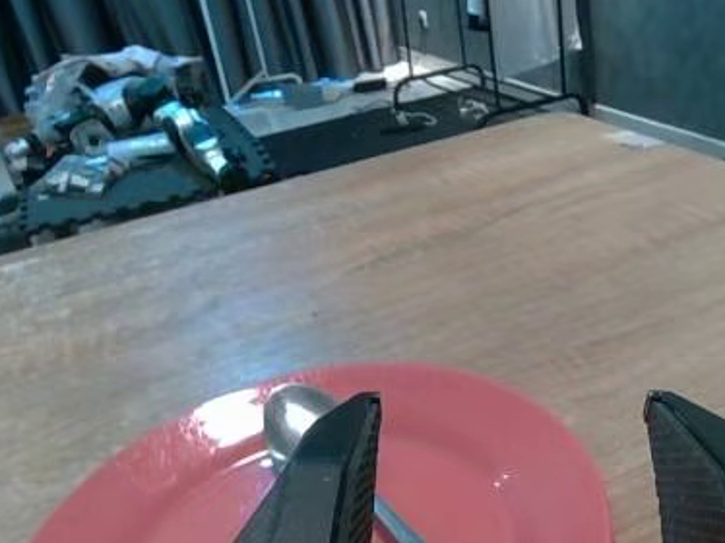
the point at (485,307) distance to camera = 41.7 centimetres
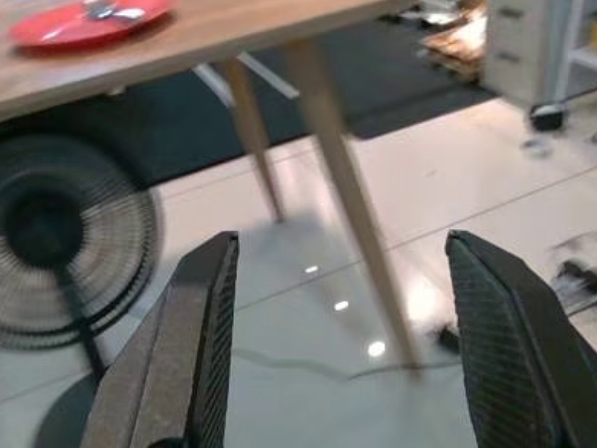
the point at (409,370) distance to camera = 110.4 centimetres
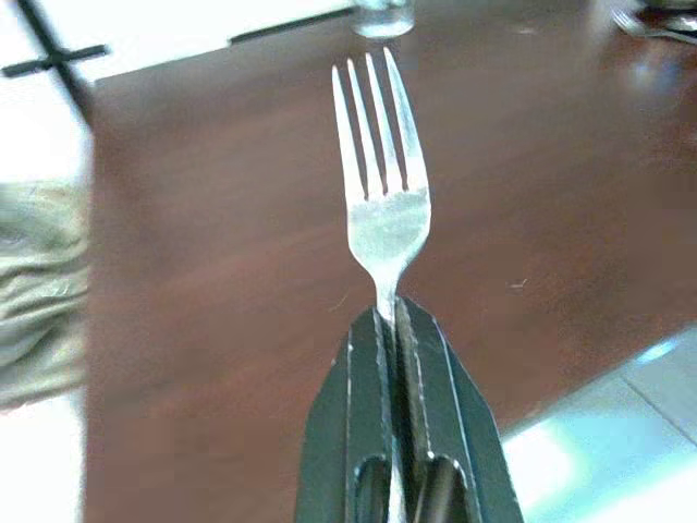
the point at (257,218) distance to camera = 36.2 centimetres
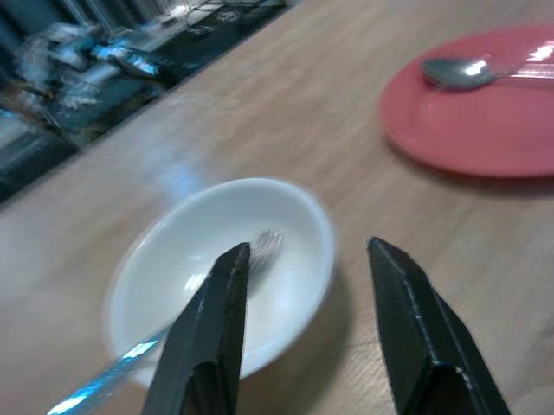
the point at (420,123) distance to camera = 29.0 centimetres
